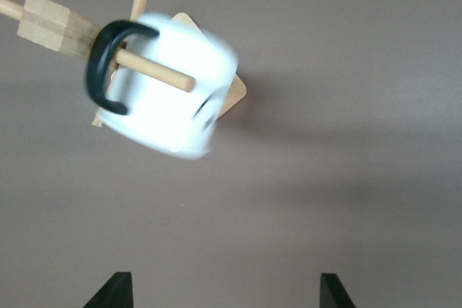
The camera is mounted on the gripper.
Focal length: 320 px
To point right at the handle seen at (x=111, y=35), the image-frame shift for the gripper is up.
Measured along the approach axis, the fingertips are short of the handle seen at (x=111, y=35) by 0.047 meters.
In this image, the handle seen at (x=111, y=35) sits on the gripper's left.
